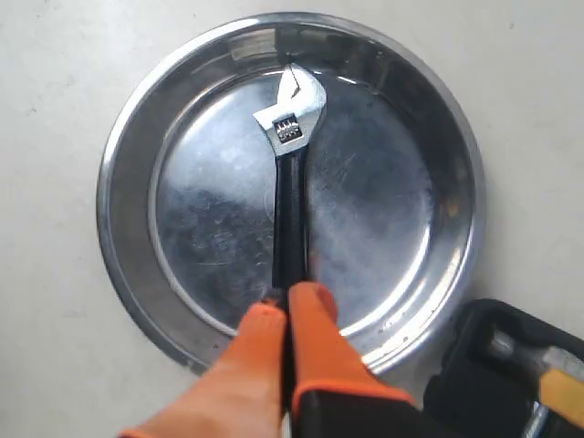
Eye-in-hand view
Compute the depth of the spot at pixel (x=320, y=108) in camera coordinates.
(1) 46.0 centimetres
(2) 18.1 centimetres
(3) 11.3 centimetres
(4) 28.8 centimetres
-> (4)
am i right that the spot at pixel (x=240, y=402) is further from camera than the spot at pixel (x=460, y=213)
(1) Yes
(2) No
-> (2)
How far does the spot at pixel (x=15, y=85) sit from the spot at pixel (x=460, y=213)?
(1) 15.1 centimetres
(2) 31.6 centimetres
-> (2)
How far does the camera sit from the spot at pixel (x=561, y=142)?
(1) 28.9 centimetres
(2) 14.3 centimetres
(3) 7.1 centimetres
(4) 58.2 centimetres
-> (1)
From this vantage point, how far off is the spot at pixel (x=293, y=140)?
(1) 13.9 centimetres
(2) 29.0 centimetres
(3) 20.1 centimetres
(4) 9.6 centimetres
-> (2)
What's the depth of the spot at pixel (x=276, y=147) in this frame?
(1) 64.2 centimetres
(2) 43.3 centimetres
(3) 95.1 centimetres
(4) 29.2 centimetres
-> (4)
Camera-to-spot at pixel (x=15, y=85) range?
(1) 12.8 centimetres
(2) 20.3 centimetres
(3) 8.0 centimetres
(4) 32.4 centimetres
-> (4)
